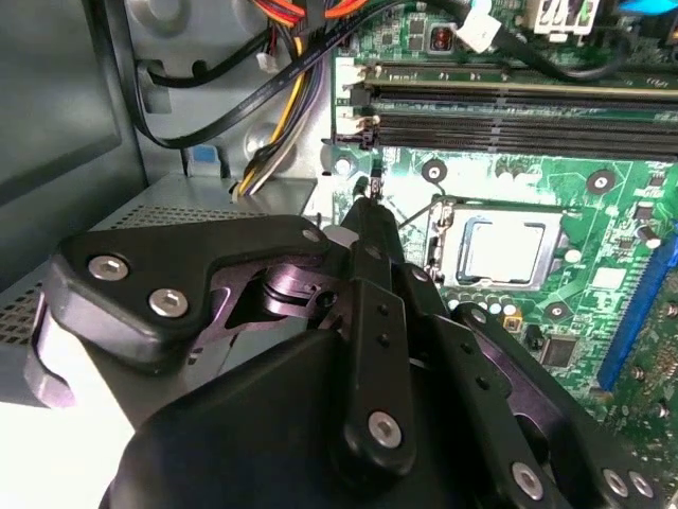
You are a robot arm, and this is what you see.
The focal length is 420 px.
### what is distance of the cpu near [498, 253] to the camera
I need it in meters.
0.211 m

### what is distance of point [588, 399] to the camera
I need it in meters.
0.257 m

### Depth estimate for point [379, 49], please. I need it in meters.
0.175 m

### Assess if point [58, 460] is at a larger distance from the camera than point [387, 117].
no

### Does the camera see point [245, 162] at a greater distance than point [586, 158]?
yes

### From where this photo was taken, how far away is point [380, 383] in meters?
0.072 m

